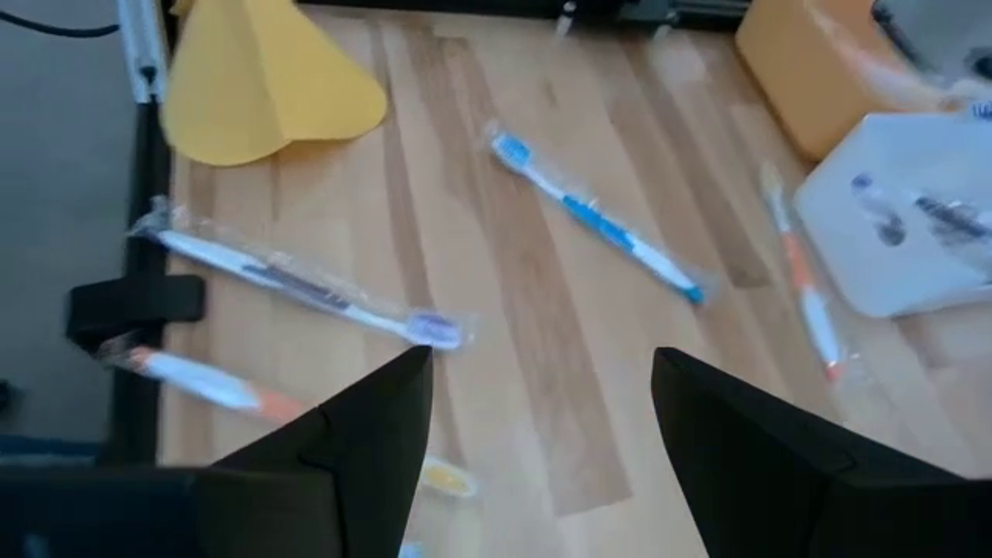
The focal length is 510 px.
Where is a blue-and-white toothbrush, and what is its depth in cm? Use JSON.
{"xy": [512, 149], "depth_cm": 35.8}
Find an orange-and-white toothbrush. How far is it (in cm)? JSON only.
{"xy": [811, 296], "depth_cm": 37.2}
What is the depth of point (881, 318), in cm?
38.3
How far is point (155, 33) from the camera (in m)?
0.308
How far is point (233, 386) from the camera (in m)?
0.248
